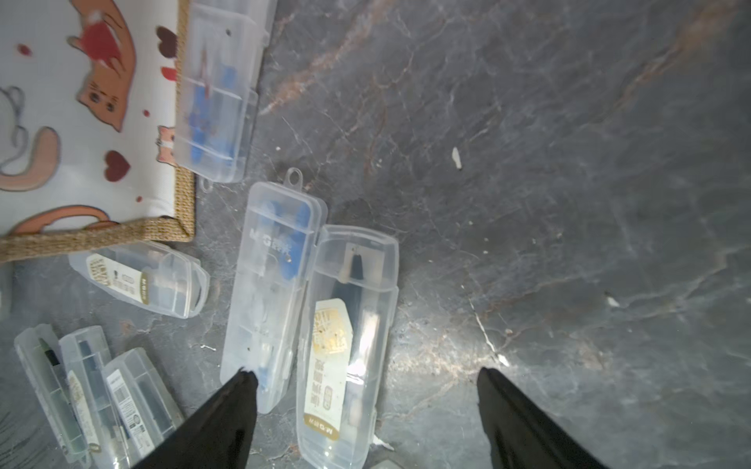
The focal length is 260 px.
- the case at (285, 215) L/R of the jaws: left
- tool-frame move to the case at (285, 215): left by 4.4 cm, up by 3.5 cm and forward by 6.3 cm
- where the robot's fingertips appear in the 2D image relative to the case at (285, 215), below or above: below
